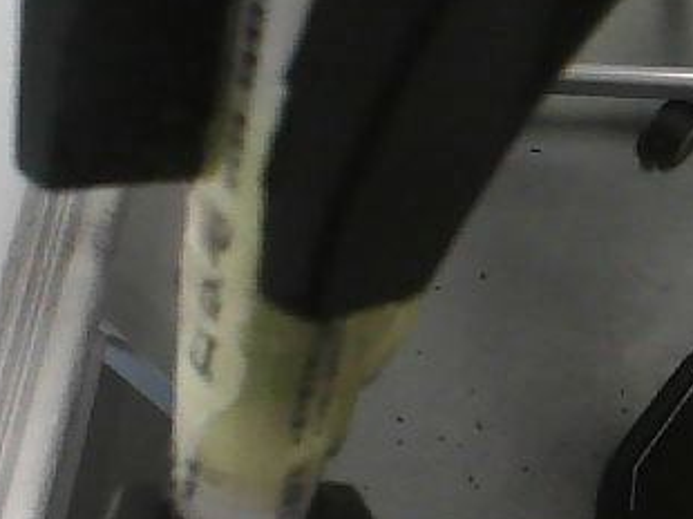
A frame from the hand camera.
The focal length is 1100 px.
The point located at (678, 130) and the point located at (240, 410): which is further from the camera?

In this photo, of the point located at (678, 130) and the point located at (240, 410), the more distant one is the point located at (678, 130).

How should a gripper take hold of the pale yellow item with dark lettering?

Gently, with a light, even squeeze

What's the range from the camera to the grey speckled floor located at (530, 341)? In inches, please.

As far as I can tell, the grey speckled floor located at (530, 341) is 40.0 in from the camera.

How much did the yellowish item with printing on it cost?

The photo doesn't show a price, so I can't tell what it cost.

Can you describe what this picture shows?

A blurry close-up shows a pale yellow item with dark lettering between dark gripper fingers, above a grey floor with dark specks and a black wheel near the top right.

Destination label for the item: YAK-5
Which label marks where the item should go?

The item should go to the place labelled YAK-5.

